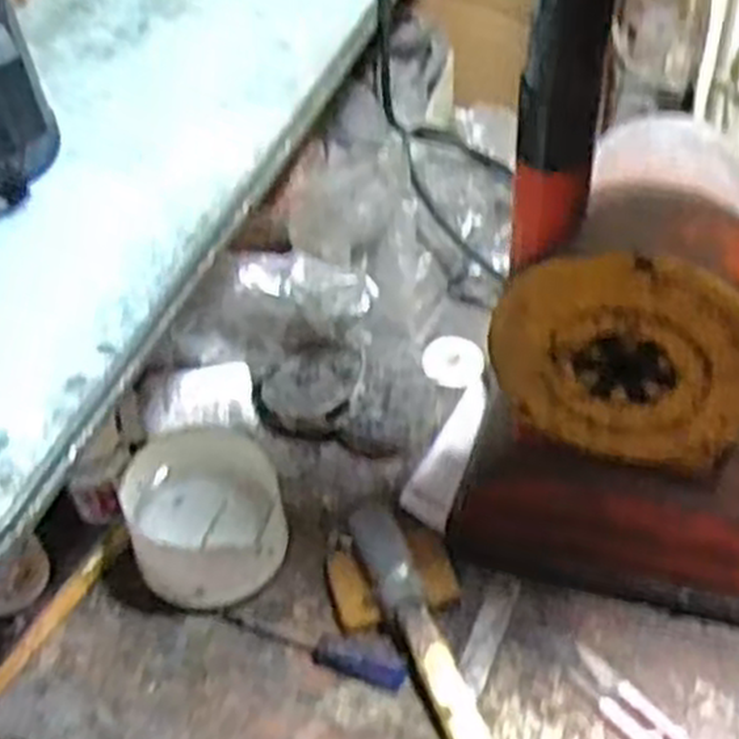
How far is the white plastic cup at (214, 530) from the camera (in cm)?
59.1
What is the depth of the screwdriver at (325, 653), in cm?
54.8
